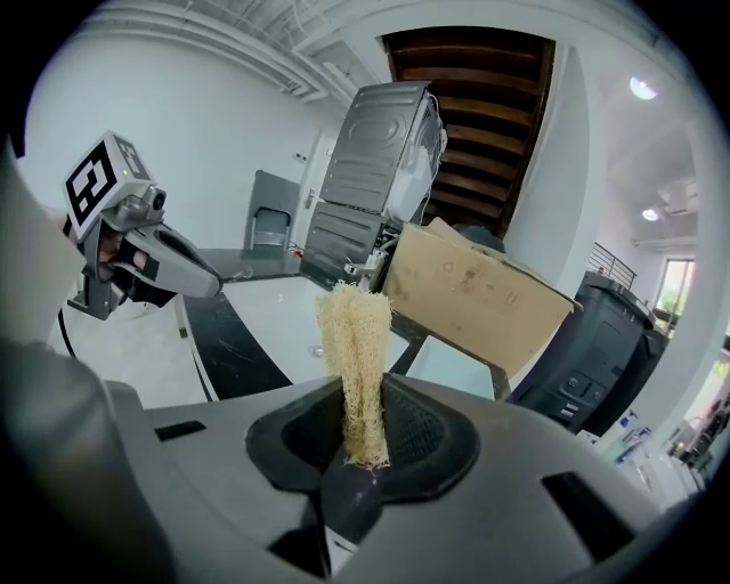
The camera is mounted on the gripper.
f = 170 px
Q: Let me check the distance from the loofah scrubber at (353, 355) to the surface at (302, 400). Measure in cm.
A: 3.9 cm.
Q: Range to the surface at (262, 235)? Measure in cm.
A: 198.0 cm.
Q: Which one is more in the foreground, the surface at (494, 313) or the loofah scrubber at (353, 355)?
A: The loofah scrubber at (353, 355).
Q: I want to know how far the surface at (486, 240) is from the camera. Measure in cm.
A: 107.2 cm.
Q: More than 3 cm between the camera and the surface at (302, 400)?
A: Yes.
